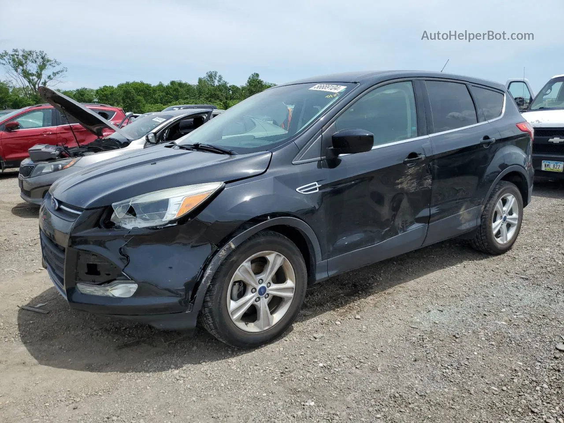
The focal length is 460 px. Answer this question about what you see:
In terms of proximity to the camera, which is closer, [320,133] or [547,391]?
[547,391]

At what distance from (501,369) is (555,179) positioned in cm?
726

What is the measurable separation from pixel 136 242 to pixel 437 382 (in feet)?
6.26

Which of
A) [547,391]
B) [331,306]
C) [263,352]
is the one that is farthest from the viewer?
[331,306]

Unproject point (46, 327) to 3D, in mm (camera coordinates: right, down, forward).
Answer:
(-1738, 857, 3408)

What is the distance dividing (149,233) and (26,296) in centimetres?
204

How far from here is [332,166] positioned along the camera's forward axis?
326 centimetres

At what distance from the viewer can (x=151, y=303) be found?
2691 millimetres

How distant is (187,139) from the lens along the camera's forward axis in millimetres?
4047

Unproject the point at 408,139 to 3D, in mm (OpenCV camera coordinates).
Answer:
(1028, -585, 3748)

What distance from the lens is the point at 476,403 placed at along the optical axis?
2.48 m

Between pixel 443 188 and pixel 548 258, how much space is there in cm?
164

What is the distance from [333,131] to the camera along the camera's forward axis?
3.33 m

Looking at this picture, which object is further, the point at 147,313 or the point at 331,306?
the point at 331,306

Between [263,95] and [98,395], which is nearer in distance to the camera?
[98,395]

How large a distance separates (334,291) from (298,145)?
1.43m

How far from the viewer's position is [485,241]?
179 inches

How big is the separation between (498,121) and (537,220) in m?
2.29

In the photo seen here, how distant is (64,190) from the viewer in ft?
10.4

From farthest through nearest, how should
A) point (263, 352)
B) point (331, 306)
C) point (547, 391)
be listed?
point (331, 306) > point (263, 352) > point (547, 391)

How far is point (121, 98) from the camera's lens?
7350cm

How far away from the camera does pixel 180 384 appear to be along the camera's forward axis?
2.71 metres

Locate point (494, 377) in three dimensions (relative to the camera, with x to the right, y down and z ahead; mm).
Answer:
(1238, 969, 2689)
